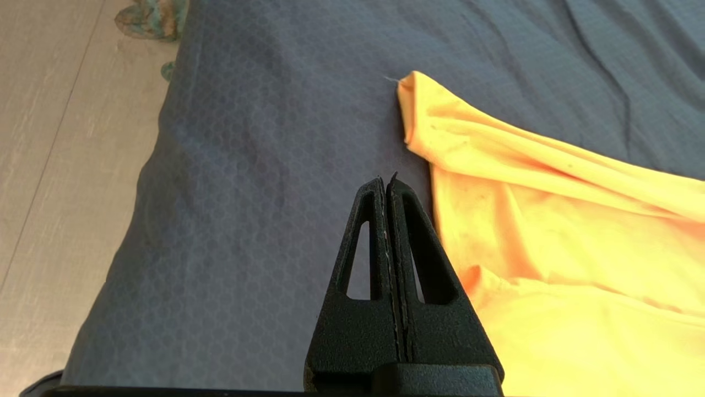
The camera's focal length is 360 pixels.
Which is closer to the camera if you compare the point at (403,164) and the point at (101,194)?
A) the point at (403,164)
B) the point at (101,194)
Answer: A)
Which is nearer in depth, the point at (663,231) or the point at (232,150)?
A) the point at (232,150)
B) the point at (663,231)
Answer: A)
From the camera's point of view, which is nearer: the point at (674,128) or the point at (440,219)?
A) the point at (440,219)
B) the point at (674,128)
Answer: A)
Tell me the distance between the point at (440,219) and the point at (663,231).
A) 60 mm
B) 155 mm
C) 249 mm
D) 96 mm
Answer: C)
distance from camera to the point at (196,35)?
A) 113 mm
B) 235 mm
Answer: B)
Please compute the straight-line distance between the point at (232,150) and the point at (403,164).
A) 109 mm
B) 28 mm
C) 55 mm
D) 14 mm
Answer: A)
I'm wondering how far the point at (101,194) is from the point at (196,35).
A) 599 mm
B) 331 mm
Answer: A)
